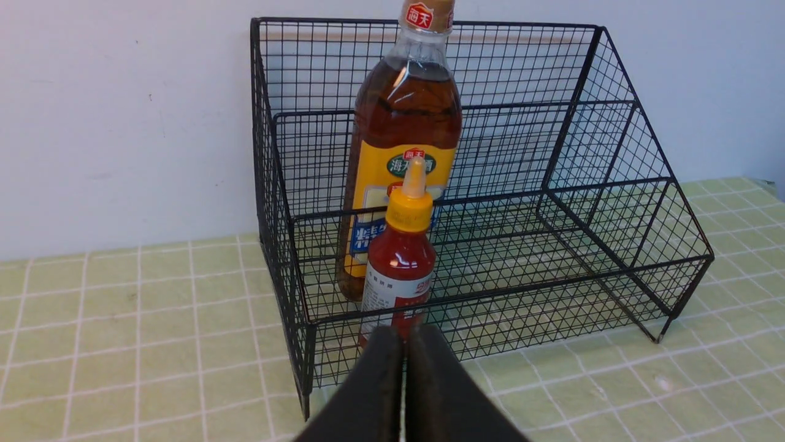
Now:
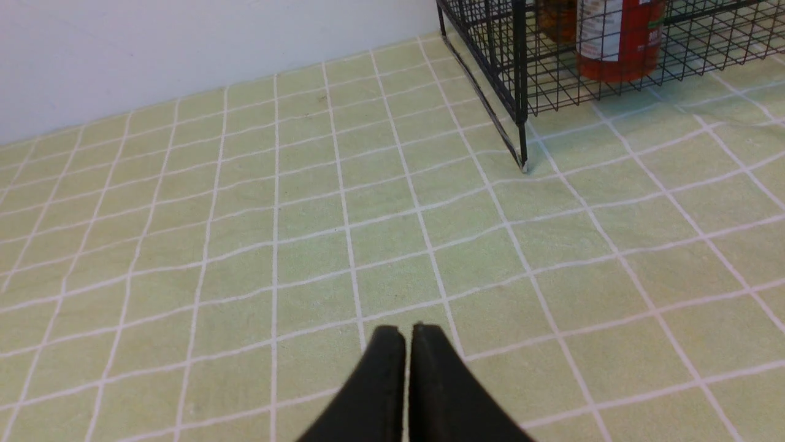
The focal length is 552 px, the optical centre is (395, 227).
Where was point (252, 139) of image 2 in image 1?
[50, 340]
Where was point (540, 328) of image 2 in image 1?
out of view
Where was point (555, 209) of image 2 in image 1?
out of view
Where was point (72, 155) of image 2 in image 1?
out of view
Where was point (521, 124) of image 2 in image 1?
[306, 395]
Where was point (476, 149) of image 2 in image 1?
[270, 389]
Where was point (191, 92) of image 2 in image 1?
out of view
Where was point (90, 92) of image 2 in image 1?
out of view
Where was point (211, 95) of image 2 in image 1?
[10, 269]
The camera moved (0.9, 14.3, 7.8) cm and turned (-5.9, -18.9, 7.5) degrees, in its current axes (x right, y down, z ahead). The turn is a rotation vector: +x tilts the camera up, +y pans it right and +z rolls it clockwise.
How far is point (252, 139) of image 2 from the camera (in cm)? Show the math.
In image 1: (50, 340)
Lens distortion: small
Corrected for the turn = (50, 340) rotated by (5.9, 18.9, -7.5) degrees = (281, 298)
Shift in y = 298 − 139 = 159 px
Pixels from centre = 298 − 227 = 71 px
Depth = (focal length × move down − pixels from centre × move ahead) ÷ shift = (552 × 14.3 − 71 × 7.8) ÷ 159 = (7893.6 − 553.8) ÷ 159 = 7339.8 ÷ 159 = 46.2 cm
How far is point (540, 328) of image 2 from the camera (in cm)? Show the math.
In image 1: out of view, so can't triangulate
Depth ≈ 27.7 cm
